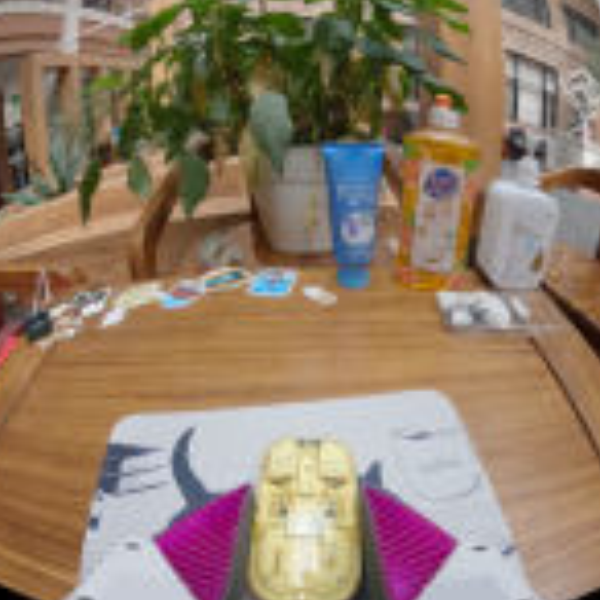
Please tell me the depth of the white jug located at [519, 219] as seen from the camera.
343 mm
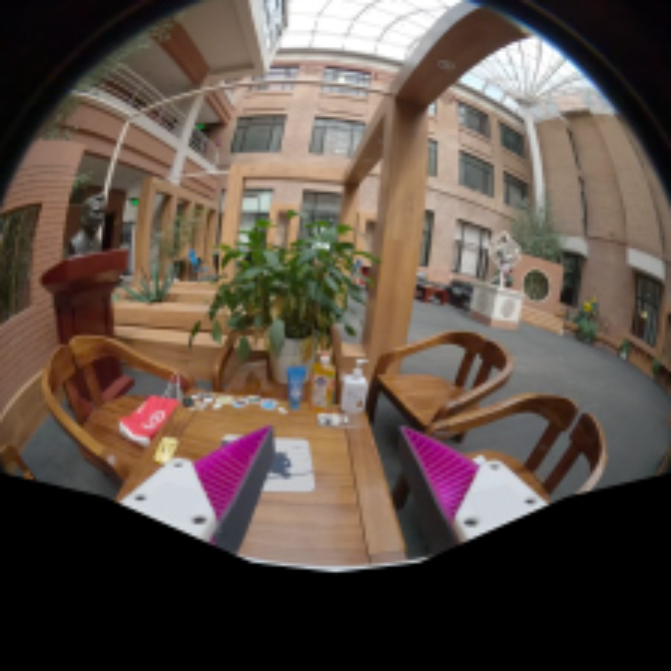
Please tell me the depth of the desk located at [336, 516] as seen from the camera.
487 mm
